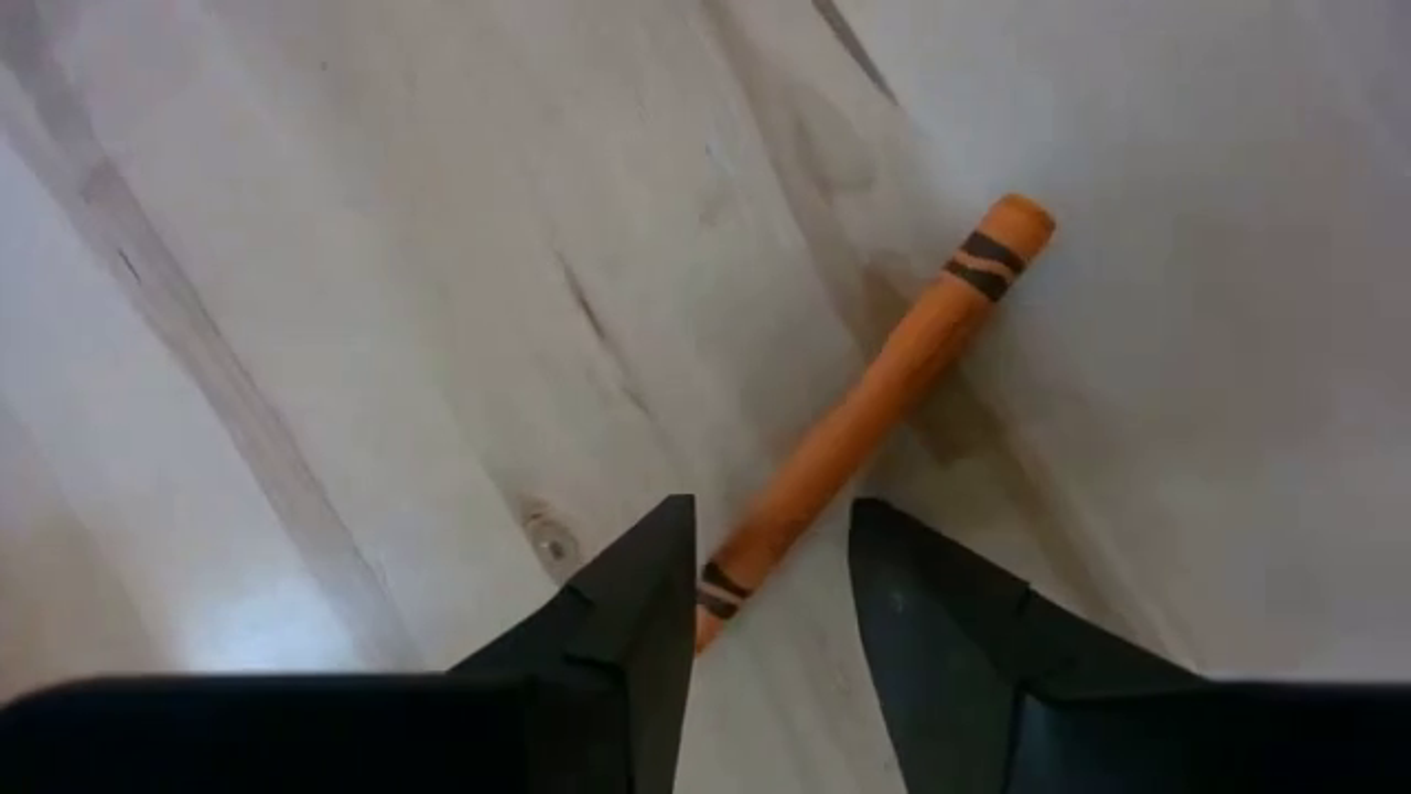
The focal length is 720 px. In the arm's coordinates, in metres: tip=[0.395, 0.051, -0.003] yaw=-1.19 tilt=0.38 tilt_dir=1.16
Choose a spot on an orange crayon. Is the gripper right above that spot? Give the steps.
Orange crayon: at (869, 413)
Going straight down, the gripper lands at: (778, 528)
Offset right in the picture ≈ 0.014 m
Offset up in the picture ≈ 0.018 m
Picture right, in the arm's axes = (cos(yaw), sin(yaw)) = (cos(-1.19), sin(-1.19)) = (0.372, -0.928)
Picture up, in the arm's axes = (-sin(yaw), cos(yaw)) = (0.928, 0.372)
Move = offset right · picture right + offset up · picture up = 0.014 · (0.372, -0.928) + 0.018 · (0.928, 0.372) = (0.022, -0.006) m
New position = tip + move = (0.395, 0.051) + (0.022, -0.006) = (0.417, 0.045) m
Distance to move = √(0.022² + (-0.006)²) = 0.023 m
Lined up (within 0.02 m)? 0.023 ≥ 0.02, so no
